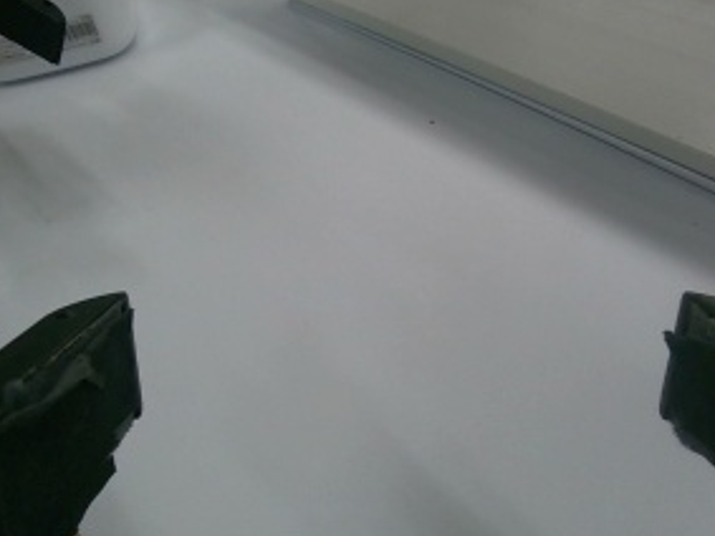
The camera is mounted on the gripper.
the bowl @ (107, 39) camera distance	34.4 cm
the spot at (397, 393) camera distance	18.3 cm
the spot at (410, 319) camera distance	20.2 cm
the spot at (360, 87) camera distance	30.9 cm
